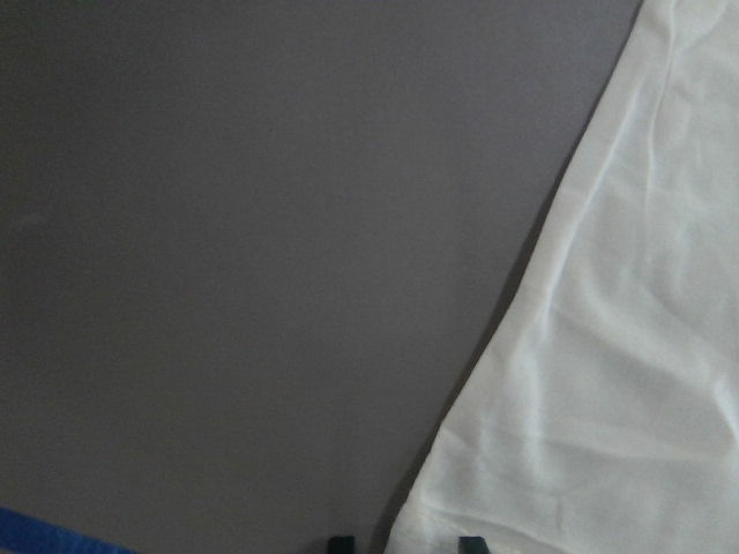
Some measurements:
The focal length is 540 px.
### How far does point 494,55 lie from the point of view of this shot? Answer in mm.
~155 millimeters

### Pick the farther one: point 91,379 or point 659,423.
point 659,423

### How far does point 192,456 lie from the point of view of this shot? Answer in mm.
~144 millimeters

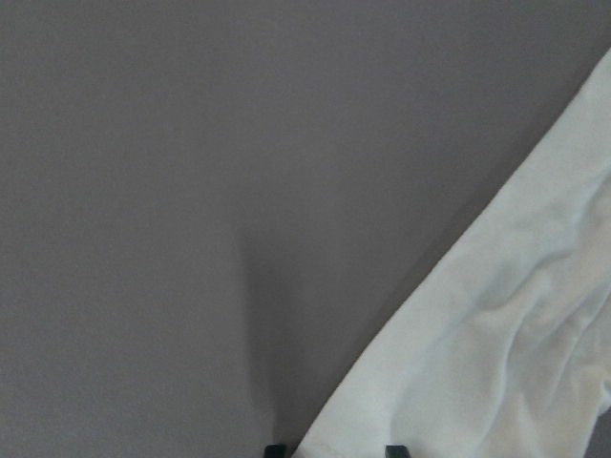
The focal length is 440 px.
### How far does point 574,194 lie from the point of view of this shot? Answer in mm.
~161 millimeters

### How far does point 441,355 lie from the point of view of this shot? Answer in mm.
~157 millimeters

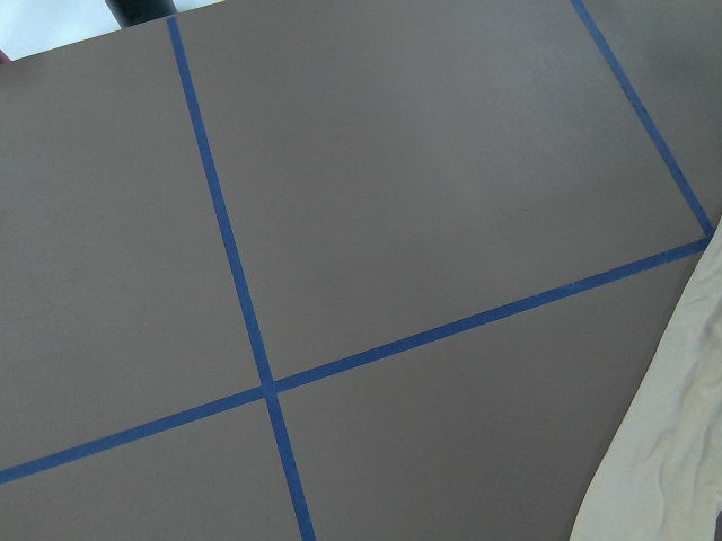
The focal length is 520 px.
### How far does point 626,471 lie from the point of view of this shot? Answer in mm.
~394 millimeters

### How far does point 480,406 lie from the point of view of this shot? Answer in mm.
~415 millimeters

